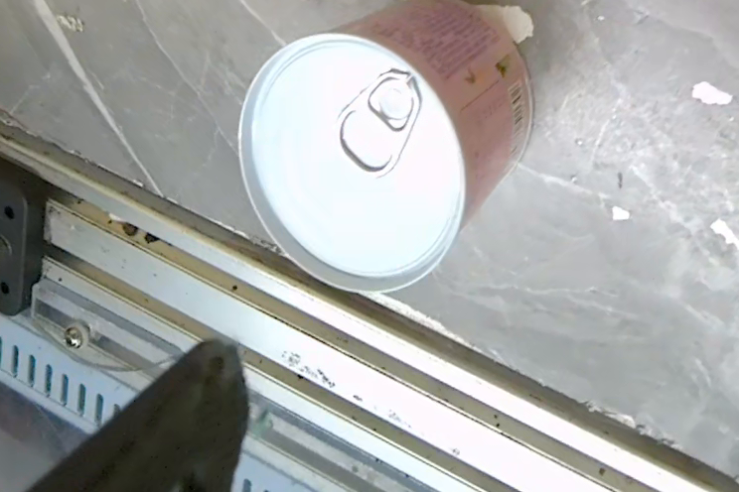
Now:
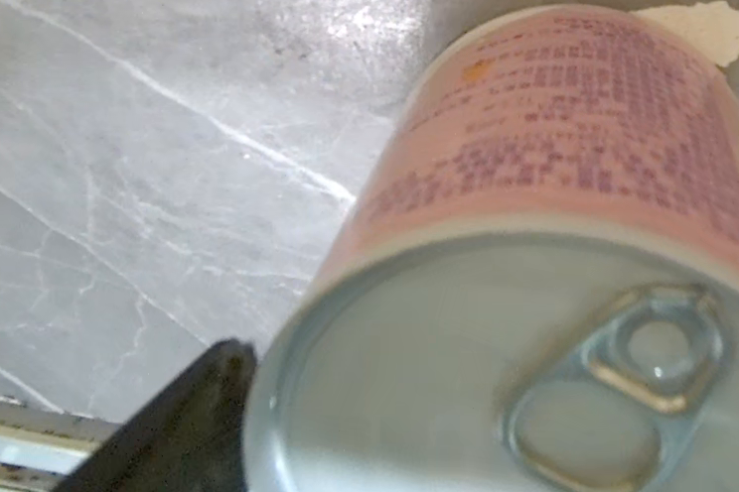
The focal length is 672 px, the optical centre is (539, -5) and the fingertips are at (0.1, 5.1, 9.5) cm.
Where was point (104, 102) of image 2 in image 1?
[223, 13]
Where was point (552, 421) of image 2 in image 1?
[356, 133]
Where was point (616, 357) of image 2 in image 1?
[382, 104]
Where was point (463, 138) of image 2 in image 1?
[361, 25]
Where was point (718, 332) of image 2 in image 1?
[417, 96]
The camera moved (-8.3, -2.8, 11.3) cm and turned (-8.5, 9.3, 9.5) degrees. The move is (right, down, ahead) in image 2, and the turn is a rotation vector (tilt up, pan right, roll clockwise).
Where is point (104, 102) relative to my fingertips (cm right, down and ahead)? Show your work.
Match in image 1: (223, 13)
Lens distortion: small
With the camera's turn undone = (223, 13) rotated by (8.5, -9.3, -9.5) degrees = (77, -23)
Shift in y = -23 - 102 = -125 px
Pixels from centre = -23 - (-5) = -18 px
Depth = (focal length * move down - pixels from centre * move ahead) / shift = (672 * (-2.8) - (-18) * 11.3) / (-125) = (-1881.6 - (-203.4)) / (-125) = -1678.2 / (-125) = 13.4 cm
Right of the camera = (x - centre x) * depth / focal length = (104 - 539) * 13.4 / 672 = -8.7 cm
Down from the camera = (y - centre y) * depth / focal length = (102 - (-5)) * 13.4 / 672 = 2.1 cm
From the fingertips = (right, down, depth) - fingertips = (-8.7, 2.1, 13.4) - (0.1, 5.1, 9.5) = (-8.8, -3.0, 3.9) cm
Between the fingers? no
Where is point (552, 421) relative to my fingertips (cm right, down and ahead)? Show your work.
Match in image 1: (356, 133)
Lens distortion: small
With the camera's turn undone = (356, 133) rotated by (8.5, -9.3, -9.5) degrees = (257, 75)
Shift in y = 75 - 421 = -346 px
Pixels from centre = 75 - (-5) = 80 px
Depth = (focal length * move down - pixels from centre * move ahead) / shift = (672 * (-2.8) - 80 * 11.3) / (-346) = (-1881.6 - 904) / (-346) = -2785.6 / (-346) = 8.1 cm
Right of the camera ~ 0.1 cm
Down from the camera ~ 4.8 cm
From the fingertips = (right, down, depth) - fingertips = (0.1, 4.8, 8.1) - (0.1, 5.1, 9.5) = (0.0, -0.3, -1.4) cm
Between the fingers? yes
